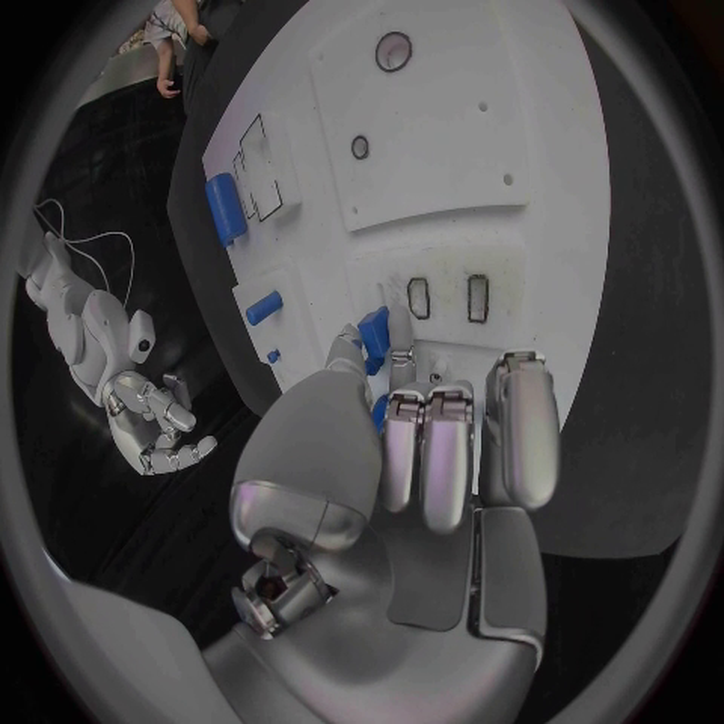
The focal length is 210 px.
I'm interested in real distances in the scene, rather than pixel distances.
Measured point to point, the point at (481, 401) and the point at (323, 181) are 18.0 centimetres apart.
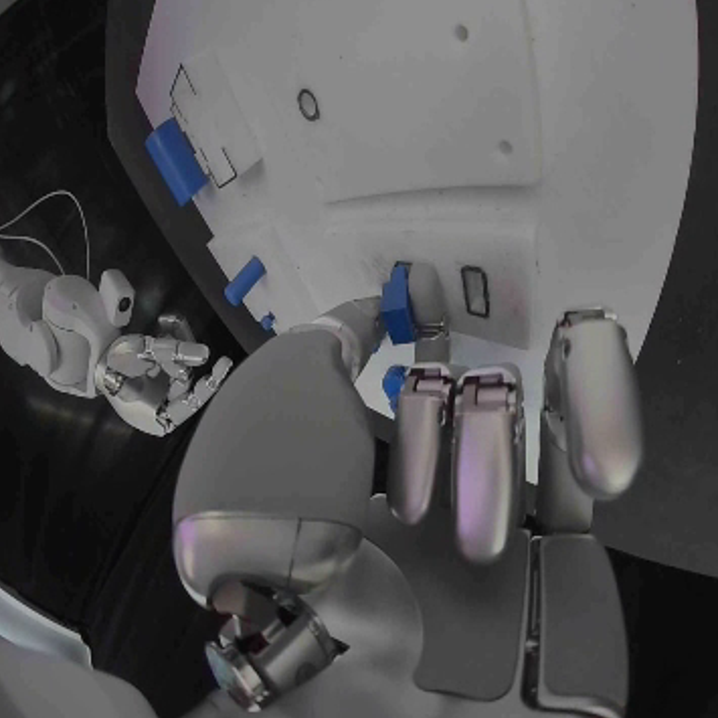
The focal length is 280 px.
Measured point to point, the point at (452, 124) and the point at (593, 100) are 4.6 centimetres apart.
